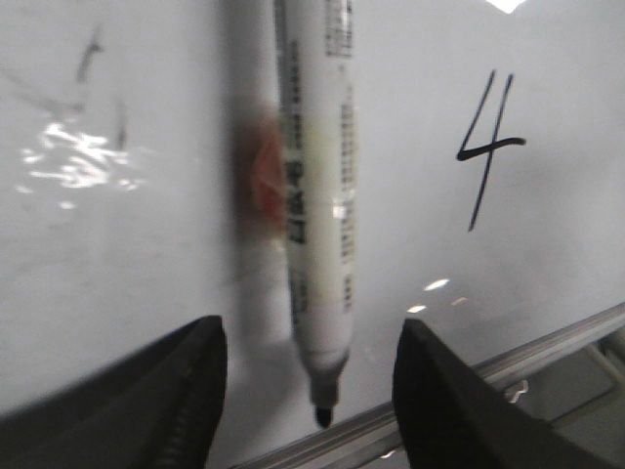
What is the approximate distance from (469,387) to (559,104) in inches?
6.56

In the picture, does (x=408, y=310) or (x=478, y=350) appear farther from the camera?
(x=478, y=350)

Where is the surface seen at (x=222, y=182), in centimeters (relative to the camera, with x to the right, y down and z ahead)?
(-2.1, -0.7, 10.9)

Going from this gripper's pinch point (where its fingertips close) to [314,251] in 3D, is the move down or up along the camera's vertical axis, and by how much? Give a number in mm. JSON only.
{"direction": "up", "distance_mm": 25}

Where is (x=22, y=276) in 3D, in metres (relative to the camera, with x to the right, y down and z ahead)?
(-0.053, 0.011, 0.089)

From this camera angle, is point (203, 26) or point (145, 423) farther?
point (203, 26)

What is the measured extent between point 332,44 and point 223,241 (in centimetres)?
5.1

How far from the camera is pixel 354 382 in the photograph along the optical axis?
0.164 metres

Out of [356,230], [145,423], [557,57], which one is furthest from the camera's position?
[557,57]

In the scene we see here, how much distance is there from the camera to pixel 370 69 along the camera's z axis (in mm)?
129

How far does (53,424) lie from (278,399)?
0.201 ft

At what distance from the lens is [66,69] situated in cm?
8.4

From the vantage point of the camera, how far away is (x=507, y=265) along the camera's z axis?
218 mm

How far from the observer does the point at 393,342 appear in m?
0.173

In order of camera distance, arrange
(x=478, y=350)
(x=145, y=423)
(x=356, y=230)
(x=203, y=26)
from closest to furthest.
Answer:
(x=145, y=423)
(x=203, y=26)
(x=356, y=230)
(x=478, y=350)

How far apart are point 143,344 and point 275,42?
0.235ft

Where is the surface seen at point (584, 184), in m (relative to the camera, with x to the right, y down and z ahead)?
(0.142, -0.016, 0.254)

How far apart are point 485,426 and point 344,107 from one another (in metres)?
0.064

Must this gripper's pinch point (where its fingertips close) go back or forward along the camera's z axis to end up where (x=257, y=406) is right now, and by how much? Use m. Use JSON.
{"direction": "forward", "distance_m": 0.021}

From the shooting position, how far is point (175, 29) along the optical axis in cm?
9.3

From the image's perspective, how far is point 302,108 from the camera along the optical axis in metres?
0.098

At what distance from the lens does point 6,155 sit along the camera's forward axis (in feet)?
0.269

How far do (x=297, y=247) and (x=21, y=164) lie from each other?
2.15 inches

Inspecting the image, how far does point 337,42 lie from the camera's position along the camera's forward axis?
9.6 cm

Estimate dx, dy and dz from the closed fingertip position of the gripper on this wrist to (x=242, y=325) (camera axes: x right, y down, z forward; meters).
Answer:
(-0.018, -0.004, 0.009)

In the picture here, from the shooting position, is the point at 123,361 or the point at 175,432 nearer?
the point at 175,432

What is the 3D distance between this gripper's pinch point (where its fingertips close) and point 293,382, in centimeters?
3.3
